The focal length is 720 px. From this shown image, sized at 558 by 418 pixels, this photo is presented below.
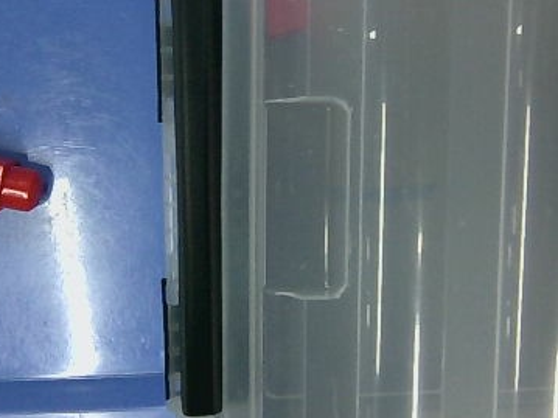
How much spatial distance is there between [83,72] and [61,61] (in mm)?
15

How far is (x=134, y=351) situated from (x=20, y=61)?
0.203 meters

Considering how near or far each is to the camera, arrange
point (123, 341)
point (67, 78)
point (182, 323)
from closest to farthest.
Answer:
point (182, 323) → point (67, 78) → point (123, 341)

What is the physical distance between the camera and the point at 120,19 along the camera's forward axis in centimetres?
44.6

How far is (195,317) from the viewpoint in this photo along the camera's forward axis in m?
0.301

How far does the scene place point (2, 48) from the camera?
0.444m

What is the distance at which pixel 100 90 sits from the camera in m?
0.452

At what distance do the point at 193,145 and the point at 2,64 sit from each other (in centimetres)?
21.8

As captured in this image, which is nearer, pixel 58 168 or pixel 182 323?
pixel 182 323

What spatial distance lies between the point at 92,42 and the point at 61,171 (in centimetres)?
8.5

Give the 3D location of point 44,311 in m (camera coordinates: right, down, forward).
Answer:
(-0.154, 0.067, 0.471)

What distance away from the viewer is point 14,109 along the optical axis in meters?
0.450

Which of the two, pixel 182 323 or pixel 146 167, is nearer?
pixel 182 323

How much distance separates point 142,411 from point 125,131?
179 millimetres

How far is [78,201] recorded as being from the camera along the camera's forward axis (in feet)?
1.515

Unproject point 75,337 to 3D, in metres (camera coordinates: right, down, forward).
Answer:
(-0.135, 0.085, 0.476)

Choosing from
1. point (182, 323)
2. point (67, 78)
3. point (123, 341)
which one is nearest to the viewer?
point (182, 323)

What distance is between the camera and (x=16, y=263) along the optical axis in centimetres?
46.5

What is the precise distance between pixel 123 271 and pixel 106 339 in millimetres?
48

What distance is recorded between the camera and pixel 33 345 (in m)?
0.475

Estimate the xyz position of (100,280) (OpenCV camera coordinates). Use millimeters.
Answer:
(-117, 47, 471)

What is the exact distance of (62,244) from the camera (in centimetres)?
46.6
